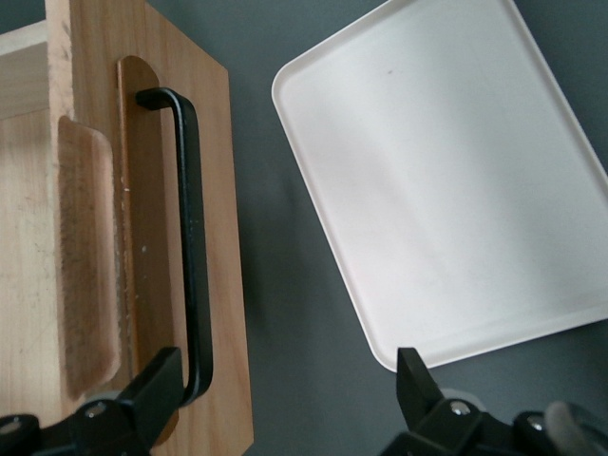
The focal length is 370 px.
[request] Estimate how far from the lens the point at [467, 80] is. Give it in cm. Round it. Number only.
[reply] 39
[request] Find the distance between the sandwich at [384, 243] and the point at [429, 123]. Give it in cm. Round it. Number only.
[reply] not in this picture
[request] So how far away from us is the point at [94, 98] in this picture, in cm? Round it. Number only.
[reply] 17
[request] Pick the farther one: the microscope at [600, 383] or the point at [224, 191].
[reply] not in view
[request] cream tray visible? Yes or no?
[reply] yes
